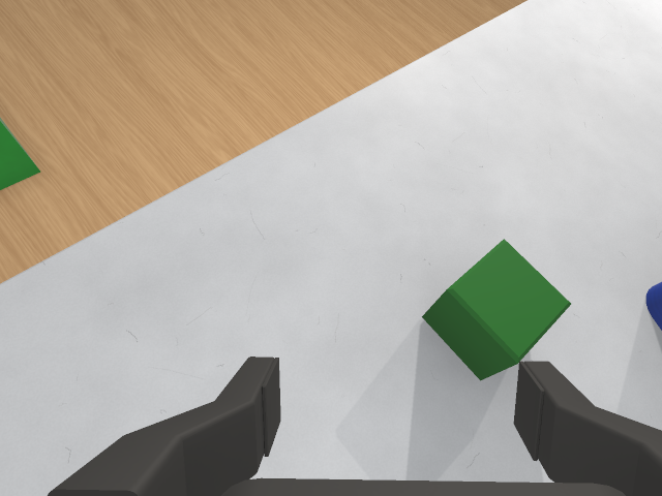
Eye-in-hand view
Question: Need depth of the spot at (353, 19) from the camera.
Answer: I'd say 153.3 centimeters.

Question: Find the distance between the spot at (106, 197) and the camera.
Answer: It's roughly 112.0 centimeters from the lens.

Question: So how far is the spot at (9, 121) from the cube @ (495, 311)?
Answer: It's about 139.5 centimeters.

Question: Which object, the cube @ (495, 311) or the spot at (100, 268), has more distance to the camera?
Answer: The spot at (100, 268) is the more distant one.

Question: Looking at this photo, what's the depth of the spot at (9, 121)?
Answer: Roughly 119.2 centimeters.

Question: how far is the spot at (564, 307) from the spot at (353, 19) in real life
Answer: My estimate is 159.7 centimeters.

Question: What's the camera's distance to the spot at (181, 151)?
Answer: It's roughly 120.5 centimeters from the lens.

